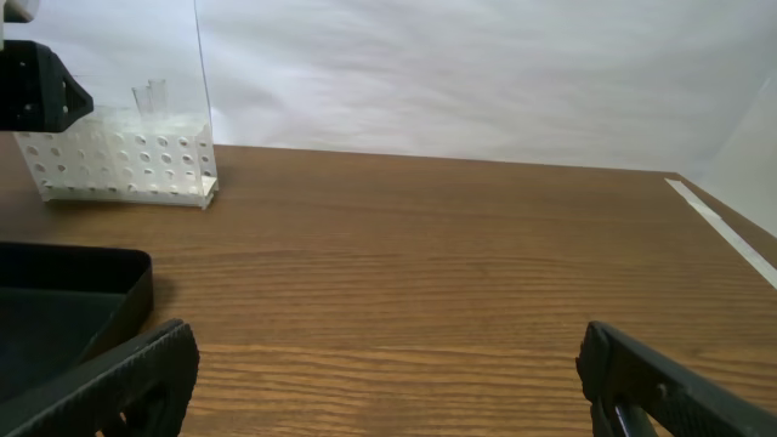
The white perforated rack is approximately 9.3 cm in width.
Looking at the white perforated rack and the black tray, what sits nearer the lens is the black tray.
